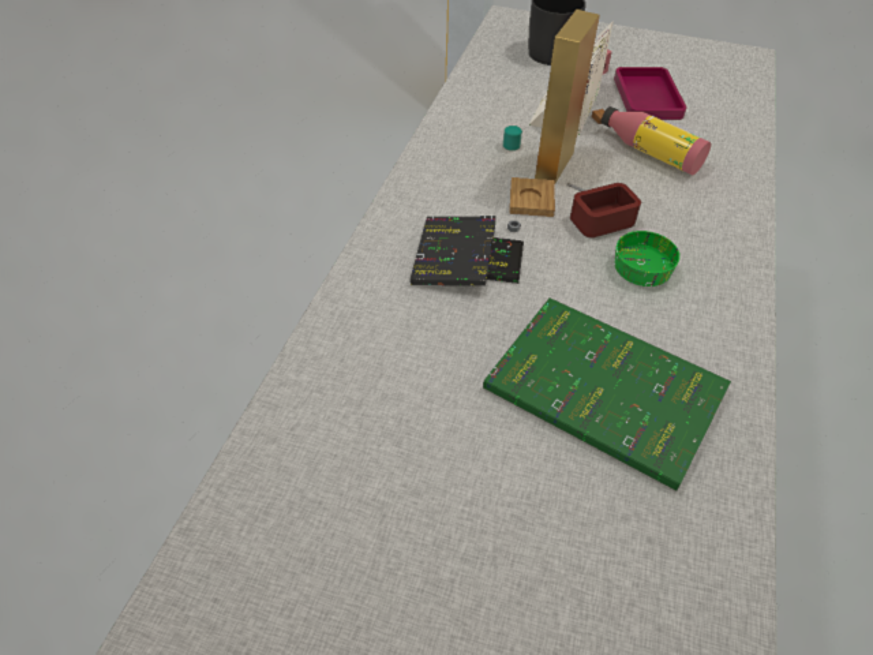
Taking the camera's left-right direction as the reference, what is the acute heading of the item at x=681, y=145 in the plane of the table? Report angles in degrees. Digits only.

43

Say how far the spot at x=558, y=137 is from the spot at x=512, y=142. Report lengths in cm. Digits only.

12

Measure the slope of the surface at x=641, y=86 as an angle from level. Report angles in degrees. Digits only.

0

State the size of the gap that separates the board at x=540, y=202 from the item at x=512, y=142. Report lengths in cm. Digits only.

8

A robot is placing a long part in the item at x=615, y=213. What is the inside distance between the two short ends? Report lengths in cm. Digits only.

7

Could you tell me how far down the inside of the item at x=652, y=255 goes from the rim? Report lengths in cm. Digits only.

2

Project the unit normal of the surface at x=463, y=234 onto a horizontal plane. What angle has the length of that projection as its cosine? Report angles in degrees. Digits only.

81

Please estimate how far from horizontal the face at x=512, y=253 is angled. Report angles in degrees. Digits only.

0

